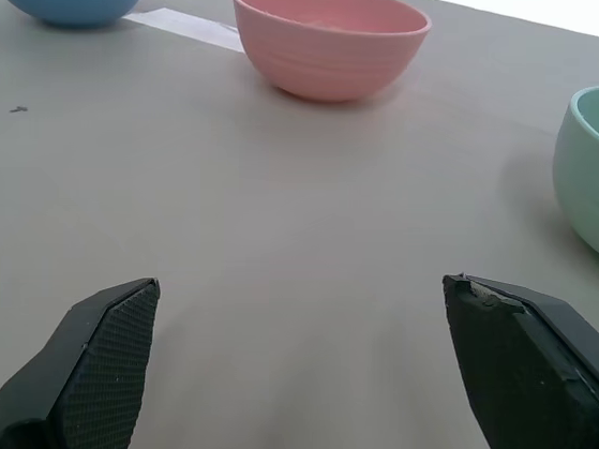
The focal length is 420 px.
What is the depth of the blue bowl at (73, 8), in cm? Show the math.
Real span ≈ 8.5 cm
Opposite edges: (17, 8), (132, 8)
Span in the image = 132 - 17 = 115 px
Depth = focal length * real span / span in the image = 420 * 8.5 / 115 = 31.0 cm
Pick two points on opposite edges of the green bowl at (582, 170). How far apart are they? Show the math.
Real span ≈ 6.7 cm
Opposite edges: (582, 90), (582, 237)
Span in the image = 237 - 90 = 147 px
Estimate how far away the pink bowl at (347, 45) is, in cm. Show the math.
Real span ≈ 10.8 cm
Opposite edges: (243, 45), (420, 45)
Span in the image = 420 - 243 = 177 px
Depth = focal length * real span / span in the image = 420 * 10.8 / 177 = 25.6 cm
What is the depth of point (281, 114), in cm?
27.3
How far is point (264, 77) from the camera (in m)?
0.312
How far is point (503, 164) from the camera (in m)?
0.258
